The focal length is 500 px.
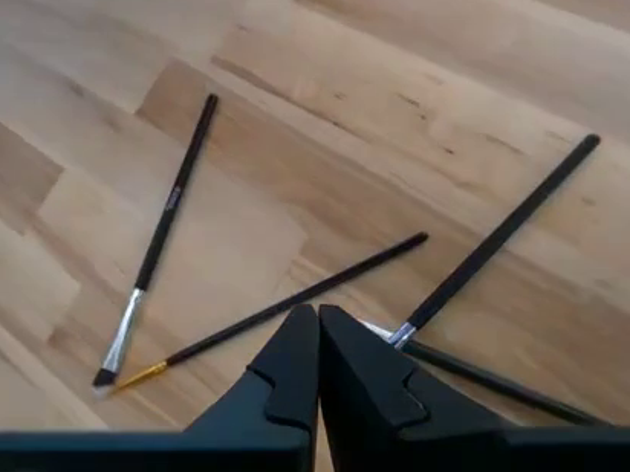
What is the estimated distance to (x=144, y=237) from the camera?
24.0 centimetres

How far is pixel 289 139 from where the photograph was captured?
234mm

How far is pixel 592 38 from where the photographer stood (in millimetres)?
215

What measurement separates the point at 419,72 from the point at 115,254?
16.9cm

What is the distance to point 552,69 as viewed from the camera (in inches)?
8.48

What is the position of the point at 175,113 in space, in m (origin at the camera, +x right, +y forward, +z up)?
(-0.073, 0.251, 0.063)

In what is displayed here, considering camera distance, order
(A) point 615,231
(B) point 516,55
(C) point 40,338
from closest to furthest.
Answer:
1. (A) point 615,231
2. (B) point 516,55
3. (C) point 40,338

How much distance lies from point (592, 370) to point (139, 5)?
28.0cm

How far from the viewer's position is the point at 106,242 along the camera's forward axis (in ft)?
0.800

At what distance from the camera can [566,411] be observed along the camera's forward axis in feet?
0.617

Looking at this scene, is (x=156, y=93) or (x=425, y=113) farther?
(x=156, y=93)

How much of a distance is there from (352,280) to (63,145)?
0.175 m

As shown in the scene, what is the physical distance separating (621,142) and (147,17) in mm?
238

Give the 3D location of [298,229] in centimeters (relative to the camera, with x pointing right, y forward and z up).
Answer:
(-0.8, 22.4, 0.3)

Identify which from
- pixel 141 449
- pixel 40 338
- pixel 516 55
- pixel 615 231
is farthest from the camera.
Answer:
pixel 40 338

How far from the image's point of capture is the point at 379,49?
234mm

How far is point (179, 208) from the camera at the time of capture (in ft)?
0.784

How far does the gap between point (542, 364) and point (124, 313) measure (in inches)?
7.12

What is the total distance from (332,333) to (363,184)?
0.143 meters

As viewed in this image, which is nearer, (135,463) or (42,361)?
(135,463)

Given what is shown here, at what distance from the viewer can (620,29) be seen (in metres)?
0.213

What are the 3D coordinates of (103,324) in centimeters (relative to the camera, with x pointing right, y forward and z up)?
(-10.4, 23.5, -4.4)

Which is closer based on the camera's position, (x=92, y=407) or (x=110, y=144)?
(x=92, y=407)
